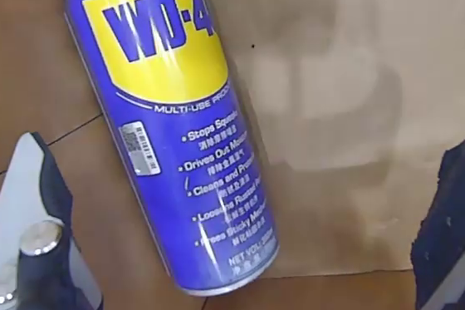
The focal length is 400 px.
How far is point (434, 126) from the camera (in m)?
0.21
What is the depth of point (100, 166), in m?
0.19
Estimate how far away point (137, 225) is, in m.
0.21
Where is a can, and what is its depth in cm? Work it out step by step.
Location: (173, 93)
Edge pixels: (103, 110), (226, 63)
Size in the image = sqrt((226 - 103)**2 + (110 - 63)**2) = 132 px
Physical size ~ 5.9 cm
Distance = focal length * physical size / size in the image = 400 * 5.9 / 132 = 17.9 cm
